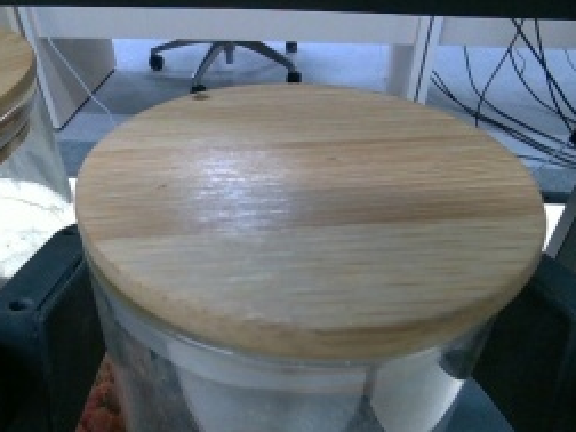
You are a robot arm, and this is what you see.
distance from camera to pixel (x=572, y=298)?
0.07 m
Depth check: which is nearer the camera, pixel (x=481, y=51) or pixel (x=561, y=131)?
pixel (x=561, y=131)
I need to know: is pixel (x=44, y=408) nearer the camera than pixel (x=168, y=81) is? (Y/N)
Y
